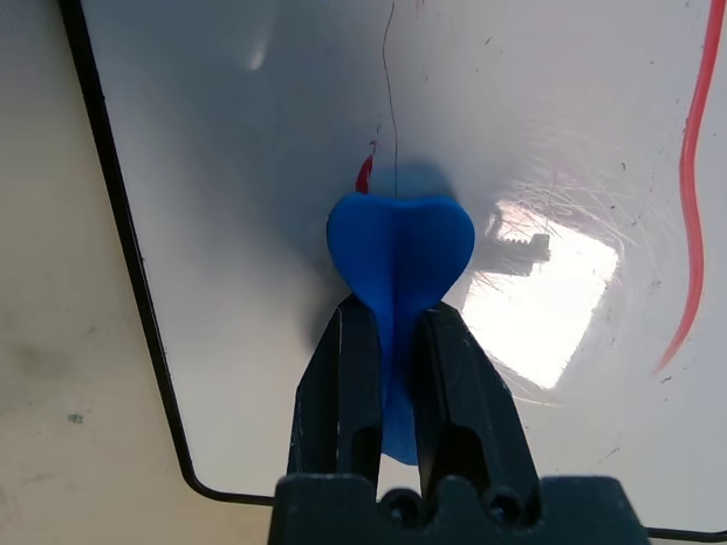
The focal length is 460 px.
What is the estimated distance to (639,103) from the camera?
0.384 feet

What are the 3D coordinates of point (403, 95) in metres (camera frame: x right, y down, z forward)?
(0.010, -0.045, 0.117)

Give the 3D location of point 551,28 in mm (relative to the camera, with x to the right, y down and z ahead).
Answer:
(45, -58, 109)

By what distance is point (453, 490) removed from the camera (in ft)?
0.210

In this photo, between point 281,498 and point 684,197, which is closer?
point 281,498

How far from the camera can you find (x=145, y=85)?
116mm

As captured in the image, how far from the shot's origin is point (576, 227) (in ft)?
0.434

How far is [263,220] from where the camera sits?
132 mm

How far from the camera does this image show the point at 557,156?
0.404ft

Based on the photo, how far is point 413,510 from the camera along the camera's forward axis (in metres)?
0.067

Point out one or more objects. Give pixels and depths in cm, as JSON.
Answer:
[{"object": "blue eraser", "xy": [399, 247], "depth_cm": 11.3}]

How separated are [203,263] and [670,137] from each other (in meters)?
0.134

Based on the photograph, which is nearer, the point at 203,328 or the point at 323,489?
the point at 323,489

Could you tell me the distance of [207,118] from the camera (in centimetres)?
12.0

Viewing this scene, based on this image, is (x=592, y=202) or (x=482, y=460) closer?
(x=482, y=460)

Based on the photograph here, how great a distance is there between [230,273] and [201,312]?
0.058ft

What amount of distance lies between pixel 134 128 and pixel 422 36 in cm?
7.8

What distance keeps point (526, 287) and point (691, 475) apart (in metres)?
0.111
